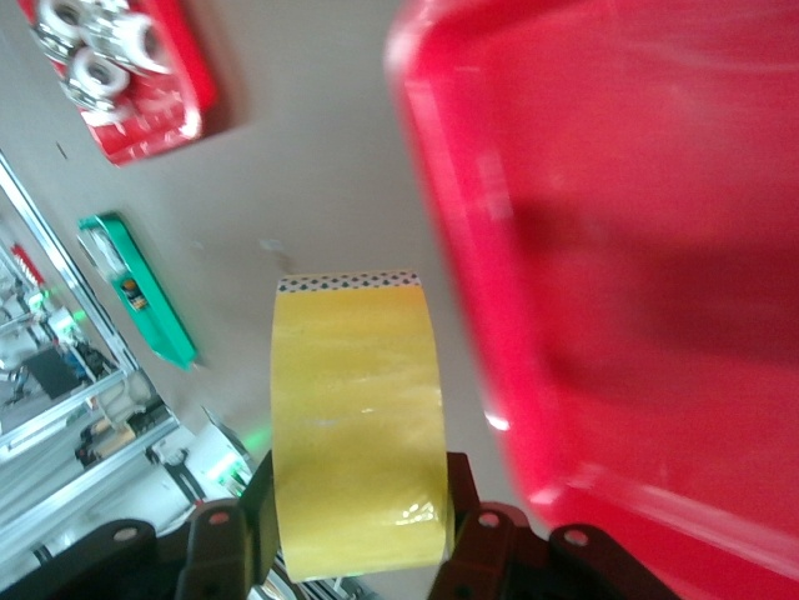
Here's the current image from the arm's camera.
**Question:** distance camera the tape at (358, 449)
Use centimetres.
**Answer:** Estimated at 14.0 cm.

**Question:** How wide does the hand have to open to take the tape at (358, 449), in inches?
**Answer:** Just about 2.0 in.

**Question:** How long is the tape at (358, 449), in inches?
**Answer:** It's about 3.7 in long.

